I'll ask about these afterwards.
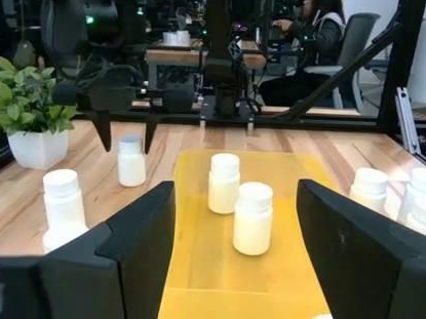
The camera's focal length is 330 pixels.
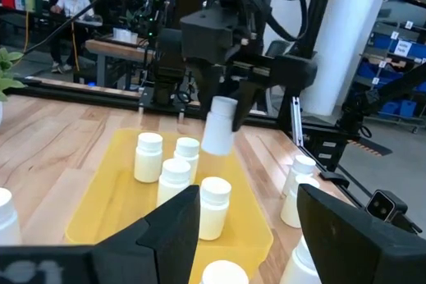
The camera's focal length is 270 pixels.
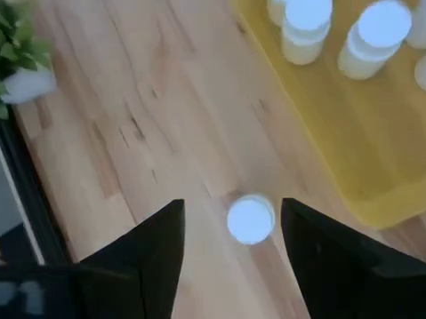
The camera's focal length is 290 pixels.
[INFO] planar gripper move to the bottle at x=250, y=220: 0.8 inches right / 2.6 inches down
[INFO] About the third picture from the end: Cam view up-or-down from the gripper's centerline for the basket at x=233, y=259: down
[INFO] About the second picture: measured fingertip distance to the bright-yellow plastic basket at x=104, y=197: 11.2 inches
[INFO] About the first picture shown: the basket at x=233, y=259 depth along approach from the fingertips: 7.5 inches
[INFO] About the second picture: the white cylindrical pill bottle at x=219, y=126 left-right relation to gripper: left
